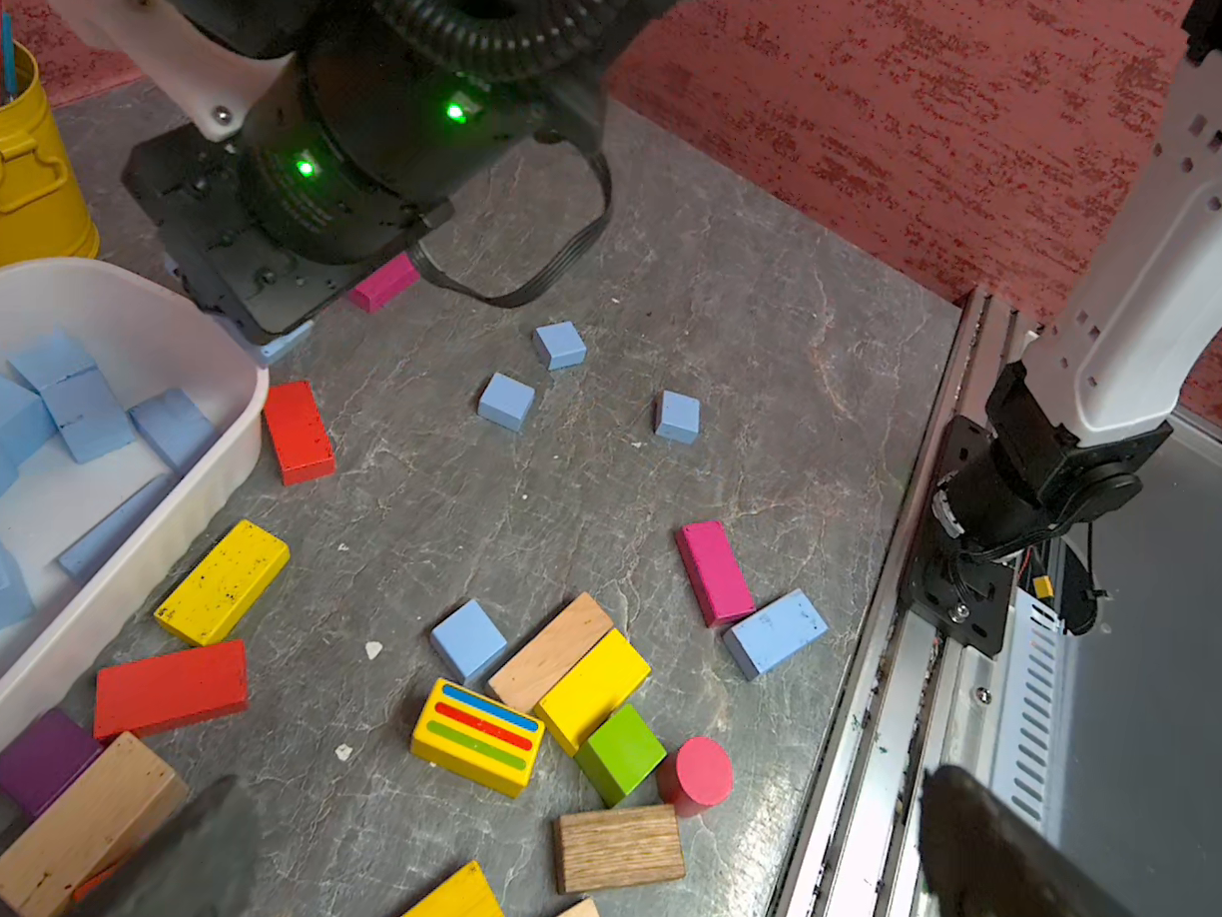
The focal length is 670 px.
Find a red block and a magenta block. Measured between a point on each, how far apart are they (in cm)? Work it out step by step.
Red block: at (187, 687), depth ~ 31.3 cm
Magenta block: at (726, 599), depth ~ 41.0 cm
Difference across the image ~ 27.1 cm
Depth difference = 41.0 - 31.3 = 9.7 cm
Distance = sqrt(difference across the image**2 + depth difference**2) = sqrt(27.1**2 + 9.7**2) = 28.8 cm
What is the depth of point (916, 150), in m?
0.676
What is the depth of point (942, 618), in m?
0.452
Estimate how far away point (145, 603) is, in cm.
34.1
